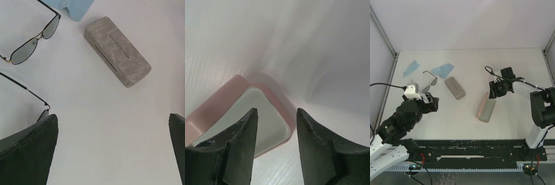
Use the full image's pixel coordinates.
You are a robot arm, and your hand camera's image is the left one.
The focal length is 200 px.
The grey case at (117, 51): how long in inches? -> 6.4
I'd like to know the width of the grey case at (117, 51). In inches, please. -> 2.8
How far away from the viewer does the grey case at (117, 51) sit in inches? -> 16.2
